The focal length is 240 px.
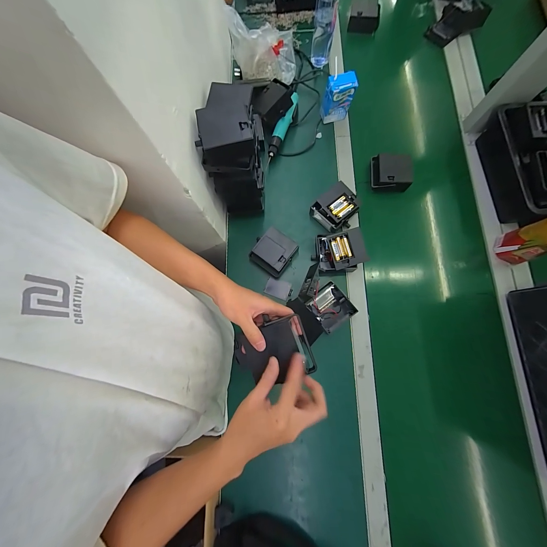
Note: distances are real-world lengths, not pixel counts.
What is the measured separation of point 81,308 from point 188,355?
147 mm

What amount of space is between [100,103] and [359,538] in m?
0.810

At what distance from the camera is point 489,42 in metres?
0.921

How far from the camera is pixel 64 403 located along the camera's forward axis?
0.183 metres

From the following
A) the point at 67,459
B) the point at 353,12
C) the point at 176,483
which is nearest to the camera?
the point at 67,459

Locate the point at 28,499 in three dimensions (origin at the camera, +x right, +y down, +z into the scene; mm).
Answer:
(-165, 152, 158)

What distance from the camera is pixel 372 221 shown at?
976 millimetres

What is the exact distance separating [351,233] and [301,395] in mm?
370

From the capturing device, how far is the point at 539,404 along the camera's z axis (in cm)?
47.6

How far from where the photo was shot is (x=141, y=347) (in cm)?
24.6

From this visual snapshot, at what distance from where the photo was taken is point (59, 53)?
0.617 ft

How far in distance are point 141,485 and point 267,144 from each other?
0.737 m

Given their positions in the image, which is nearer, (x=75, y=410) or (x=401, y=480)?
(x=75, y=410)

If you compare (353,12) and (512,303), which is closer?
(512,303)

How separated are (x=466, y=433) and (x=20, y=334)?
86.1cm

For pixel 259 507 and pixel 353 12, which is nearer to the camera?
pixel 259 507

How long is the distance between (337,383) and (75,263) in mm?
530

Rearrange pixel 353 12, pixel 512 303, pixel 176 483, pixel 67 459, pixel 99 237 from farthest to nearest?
1. pixel 353 12
2. pixel 512 303
3. pixel 176 483
4. pixel 99 237
5. pixel 67 459

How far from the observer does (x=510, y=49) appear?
903 mm

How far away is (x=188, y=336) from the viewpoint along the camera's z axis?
0.327 metres

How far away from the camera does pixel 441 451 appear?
1.943 ft

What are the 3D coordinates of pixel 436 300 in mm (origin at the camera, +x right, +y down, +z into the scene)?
(528, 89, 762)

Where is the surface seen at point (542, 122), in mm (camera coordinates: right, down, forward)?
(581, -327, 510)
